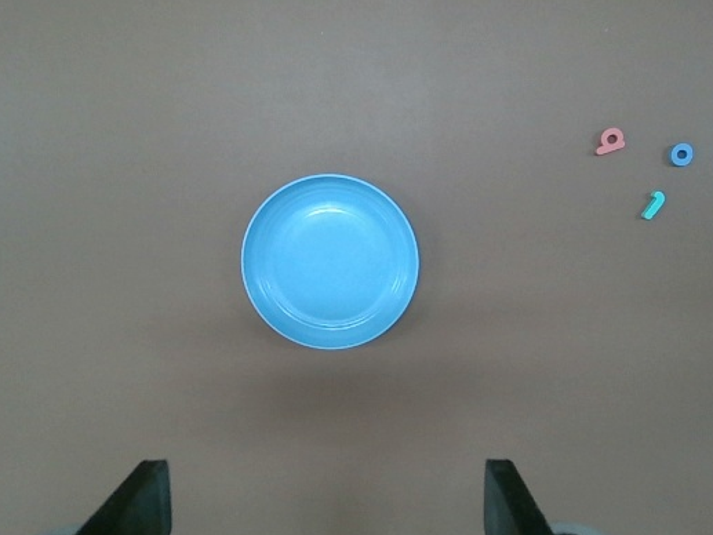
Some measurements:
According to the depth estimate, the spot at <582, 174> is 0.60m from the camera.
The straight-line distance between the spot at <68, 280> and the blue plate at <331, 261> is 0.31m.
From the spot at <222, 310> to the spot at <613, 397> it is 0.48m.
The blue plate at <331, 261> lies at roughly 0.61m from the camera.
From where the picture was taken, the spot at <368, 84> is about 0.59m away.
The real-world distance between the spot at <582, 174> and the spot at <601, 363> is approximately 0.23m.
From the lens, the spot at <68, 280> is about 0.63m away.
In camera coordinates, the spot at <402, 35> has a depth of 0.58m.
